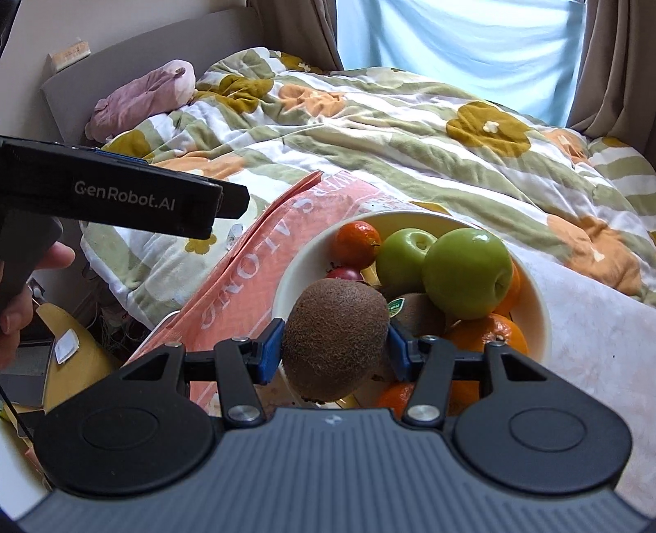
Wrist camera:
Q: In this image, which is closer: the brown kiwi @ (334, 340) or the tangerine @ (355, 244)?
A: brown kiwi
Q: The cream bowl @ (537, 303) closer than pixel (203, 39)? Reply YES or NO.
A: YES
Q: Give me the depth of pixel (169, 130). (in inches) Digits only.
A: 30.1
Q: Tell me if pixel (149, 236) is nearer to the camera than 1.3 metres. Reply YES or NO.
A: YES
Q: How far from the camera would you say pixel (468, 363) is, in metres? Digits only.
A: 0.087
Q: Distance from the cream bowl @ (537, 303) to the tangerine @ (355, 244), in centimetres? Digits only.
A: 15.0
